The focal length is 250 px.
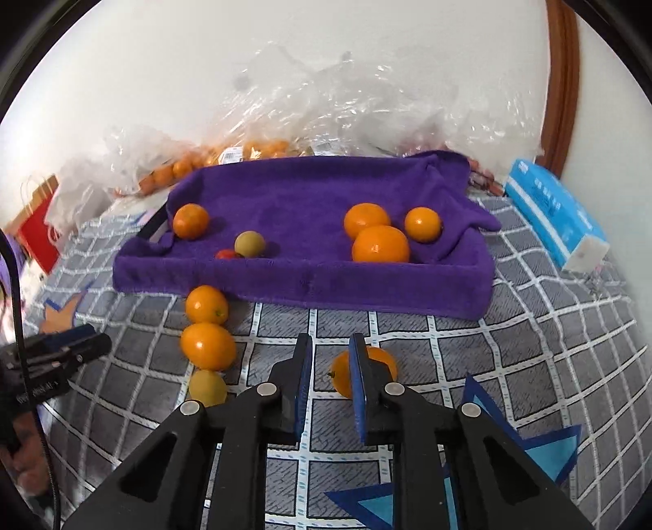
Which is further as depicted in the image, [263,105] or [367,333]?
[263,105]

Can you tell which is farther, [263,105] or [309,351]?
[263,105]

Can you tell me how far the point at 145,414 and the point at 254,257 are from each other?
151mm

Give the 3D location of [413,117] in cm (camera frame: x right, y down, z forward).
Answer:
(10.8, -21.0, 26.8)

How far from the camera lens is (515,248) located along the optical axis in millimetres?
209

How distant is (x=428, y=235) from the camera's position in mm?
207

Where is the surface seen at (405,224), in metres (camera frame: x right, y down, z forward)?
(0.067, -0.049, 0.217)

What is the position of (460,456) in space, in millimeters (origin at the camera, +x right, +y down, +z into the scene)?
(37, 51, 51)

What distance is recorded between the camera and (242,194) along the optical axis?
0.984ft

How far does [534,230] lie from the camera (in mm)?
215

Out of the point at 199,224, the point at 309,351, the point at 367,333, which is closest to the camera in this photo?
the point at 309,351

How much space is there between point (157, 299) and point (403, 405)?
21.7 centimetres

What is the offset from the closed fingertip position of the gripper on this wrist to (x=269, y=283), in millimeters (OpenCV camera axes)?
(-43, -33, 40)

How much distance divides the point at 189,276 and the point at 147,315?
61 millimetres

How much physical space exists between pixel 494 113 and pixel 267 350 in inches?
19.46

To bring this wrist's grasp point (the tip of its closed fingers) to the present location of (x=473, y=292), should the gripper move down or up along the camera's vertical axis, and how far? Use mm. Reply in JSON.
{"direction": "up", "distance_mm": 26}

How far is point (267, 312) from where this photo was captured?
179mm

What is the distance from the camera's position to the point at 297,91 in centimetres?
32.3

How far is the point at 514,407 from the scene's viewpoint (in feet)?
0.366

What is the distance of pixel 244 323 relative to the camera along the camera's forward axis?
0.175 m

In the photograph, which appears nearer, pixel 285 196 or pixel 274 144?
pixel 285 196

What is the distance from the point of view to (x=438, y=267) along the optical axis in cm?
15.4

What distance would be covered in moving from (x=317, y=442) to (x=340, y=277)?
10.2 centimetres

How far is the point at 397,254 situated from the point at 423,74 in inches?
9.47

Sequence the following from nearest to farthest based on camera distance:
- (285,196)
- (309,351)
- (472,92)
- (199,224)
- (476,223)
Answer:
(309,351), (476,223), (199,224), (285,196), (472,92)

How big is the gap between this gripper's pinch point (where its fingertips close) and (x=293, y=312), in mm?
57

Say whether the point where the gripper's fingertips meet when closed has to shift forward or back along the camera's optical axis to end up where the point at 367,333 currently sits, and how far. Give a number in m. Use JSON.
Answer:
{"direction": "forward", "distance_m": 0.036}
